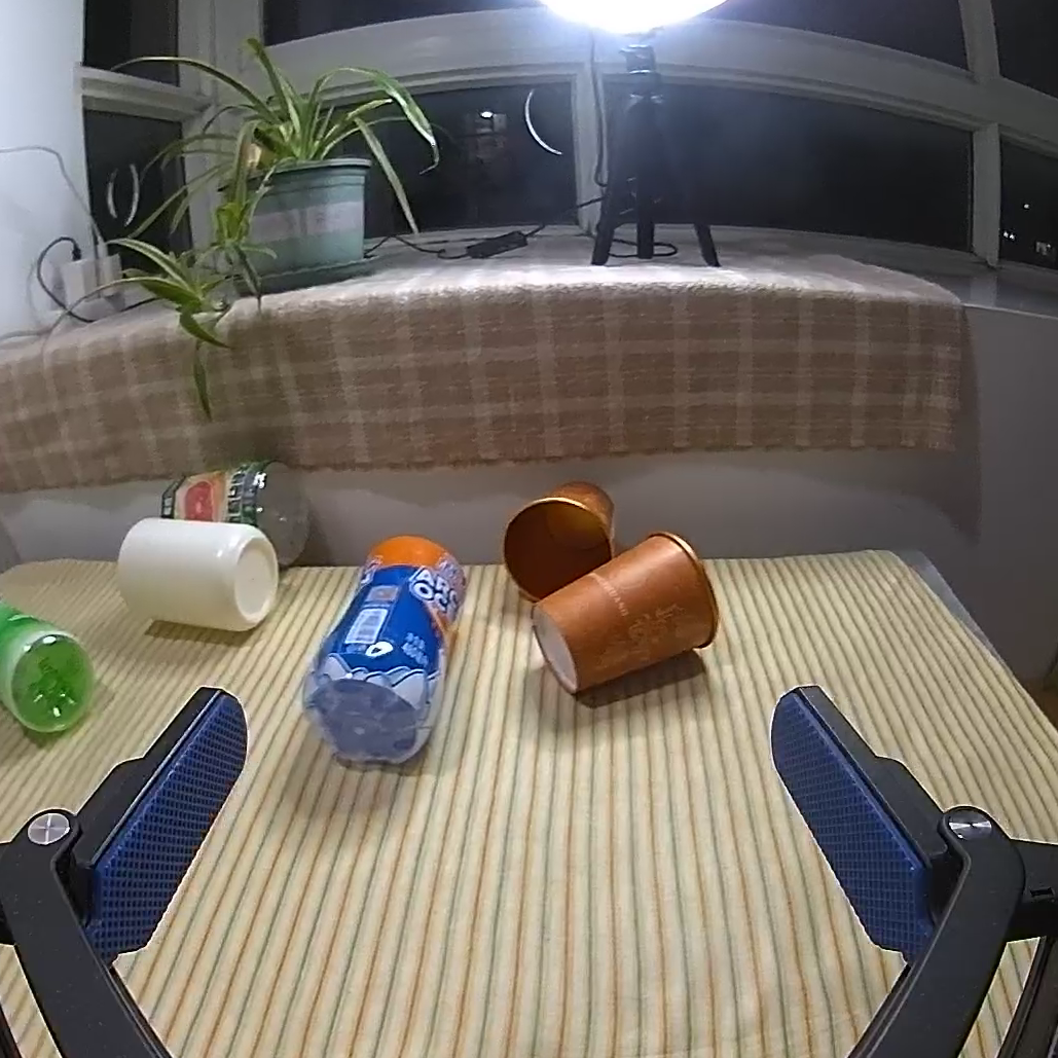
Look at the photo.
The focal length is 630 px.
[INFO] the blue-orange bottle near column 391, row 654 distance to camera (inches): 11.1
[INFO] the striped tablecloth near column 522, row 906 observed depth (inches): 8.7
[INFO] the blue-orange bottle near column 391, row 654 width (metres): 0.059
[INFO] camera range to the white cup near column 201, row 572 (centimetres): 36.2
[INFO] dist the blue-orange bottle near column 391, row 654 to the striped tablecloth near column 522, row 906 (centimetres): 12.7
